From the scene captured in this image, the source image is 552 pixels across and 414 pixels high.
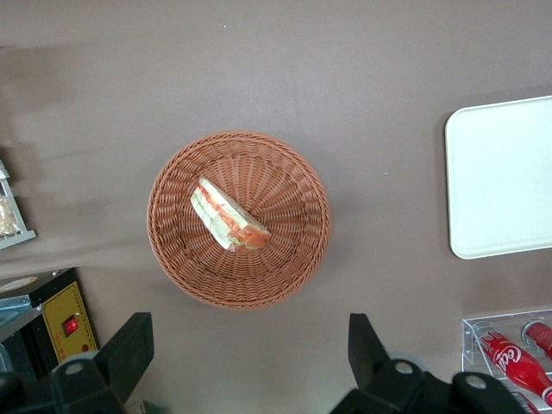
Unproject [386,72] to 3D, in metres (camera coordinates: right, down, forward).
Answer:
(0.179, -0.230, 0.548)

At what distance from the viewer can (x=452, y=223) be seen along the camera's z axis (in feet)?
1.950

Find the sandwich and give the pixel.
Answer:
(228, 216)

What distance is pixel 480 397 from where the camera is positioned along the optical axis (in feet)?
0.293

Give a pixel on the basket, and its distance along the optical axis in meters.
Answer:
(297, 260), 0.577 meters

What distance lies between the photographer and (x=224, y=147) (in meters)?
0.536

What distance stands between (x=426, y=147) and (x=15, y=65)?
2.265ft

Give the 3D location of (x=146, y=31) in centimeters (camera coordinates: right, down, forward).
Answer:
(-21.1, -28.8, 53.1)

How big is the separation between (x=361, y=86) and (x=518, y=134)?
283 mm

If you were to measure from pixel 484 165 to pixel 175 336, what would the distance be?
0.639 m

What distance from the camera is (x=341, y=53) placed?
21.34 inches

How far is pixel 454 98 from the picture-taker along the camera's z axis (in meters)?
0.558

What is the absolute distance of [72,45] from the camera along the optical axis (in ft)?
1.749

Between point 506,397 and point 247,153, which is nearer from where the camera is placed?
point 506,397

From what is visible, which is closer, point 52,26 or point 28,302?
point 28,302

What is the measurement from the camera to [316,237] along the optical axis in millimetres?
556

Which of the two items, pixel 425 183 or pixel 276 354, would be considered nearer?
pixel 425 183

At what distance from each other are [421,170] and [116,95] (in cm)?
53.1

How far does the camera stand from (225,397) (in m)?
0.657
